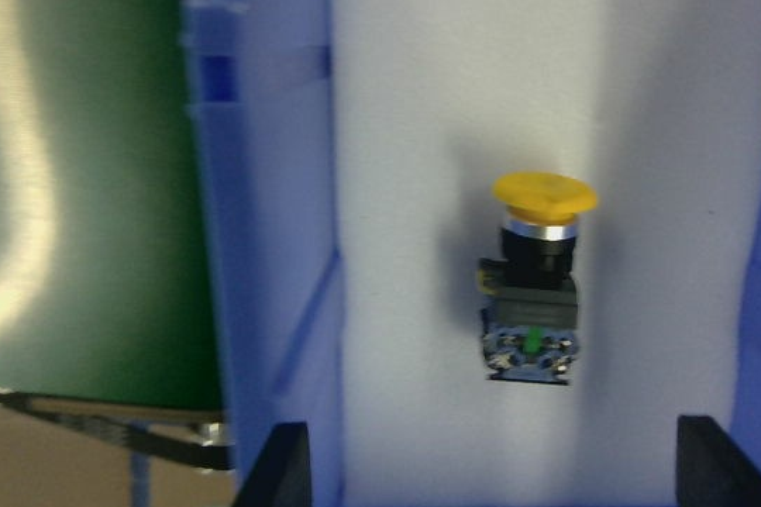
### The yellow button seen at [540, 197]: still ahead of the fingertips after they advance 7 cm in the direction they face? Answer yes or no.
Yes

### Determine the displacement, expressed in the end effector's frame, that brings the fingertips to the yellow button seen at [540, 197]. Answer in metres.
Right 0.028 m, up 0.050 m, forward 0.109 m

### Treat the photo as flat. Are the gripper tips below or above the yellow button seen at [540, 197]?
Below

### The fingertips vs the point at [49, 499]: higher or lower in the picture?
Higher

